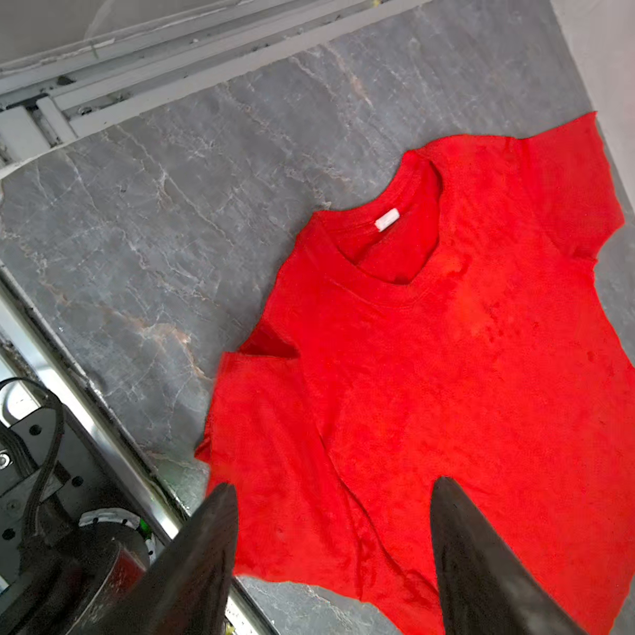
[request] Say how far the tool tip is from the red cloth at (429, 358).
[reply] 11 inches
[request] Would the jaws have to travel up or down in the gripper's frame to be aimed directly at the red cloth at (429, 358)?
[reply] down
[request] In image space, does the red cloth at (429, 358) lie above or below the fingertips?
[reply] above
